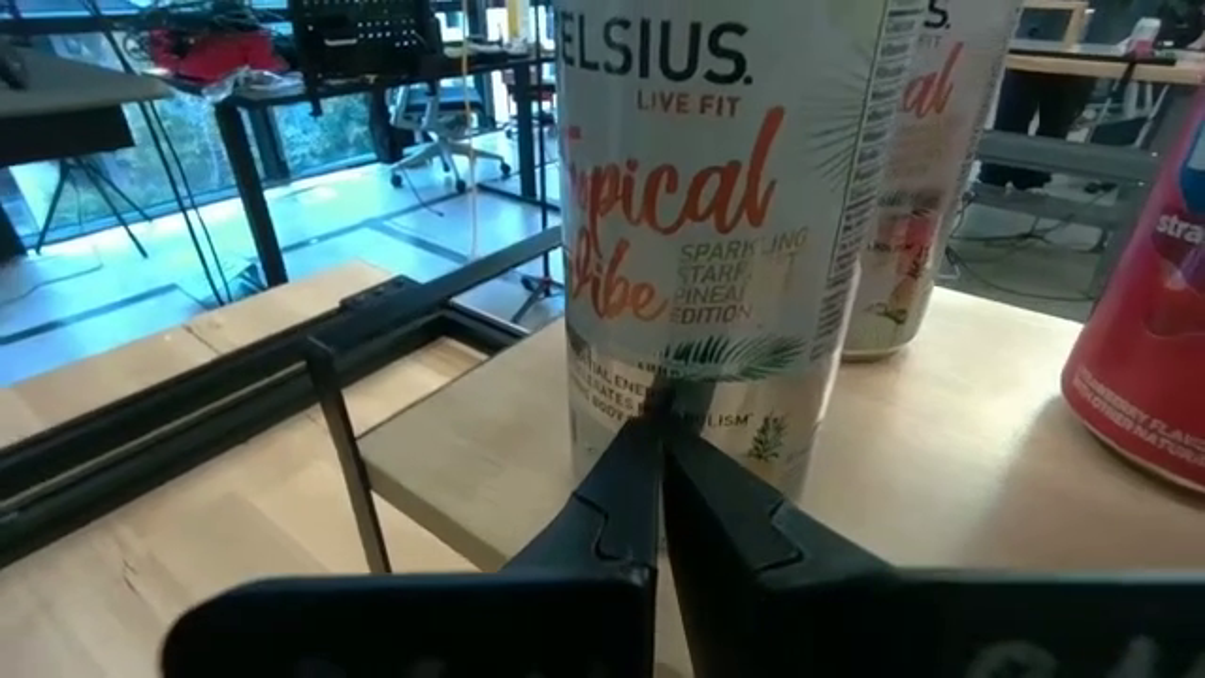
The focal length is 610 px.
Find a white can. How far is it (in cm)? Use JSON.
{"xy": [729, 96], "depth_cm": 8.1}
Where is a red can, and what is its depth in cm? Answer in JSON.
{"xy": [1136, 366], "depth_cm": 14.3}
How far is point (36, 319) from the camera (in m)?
2.21
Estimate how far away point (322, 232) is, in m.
2.89
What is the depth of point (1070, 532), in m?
0.13
